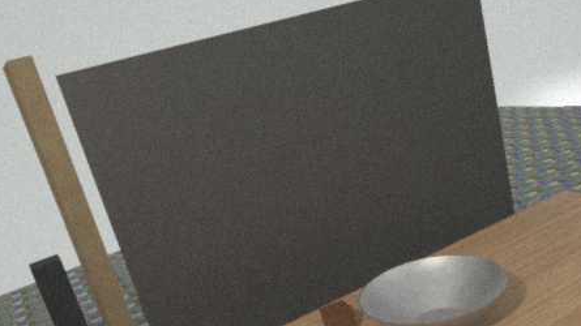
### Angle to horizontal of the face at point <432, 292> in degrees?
About 38°

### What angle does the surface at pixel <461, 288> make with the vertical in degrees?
About 51°

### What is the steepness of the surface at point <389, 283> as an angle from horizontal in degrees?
About 47°

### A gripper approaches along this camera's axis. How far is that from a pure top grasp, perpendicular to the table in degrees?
About 79°

